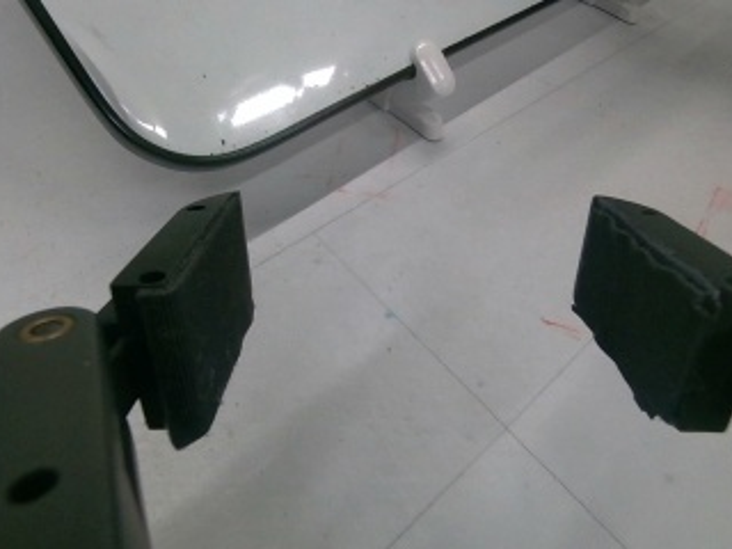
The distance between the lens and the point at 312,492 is 5.2 inches.
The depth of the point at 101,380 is 2.5 inches.
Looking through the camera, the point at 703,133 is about 9.1 inches away.
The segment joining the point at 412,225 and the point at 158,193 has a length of 3.8 inches.
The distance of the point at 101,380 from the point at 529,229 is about 6.3 inches.
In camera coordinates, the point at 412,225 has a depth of 7.4 inches.
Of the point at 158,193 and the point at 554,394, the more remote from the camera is the point at 158,193.
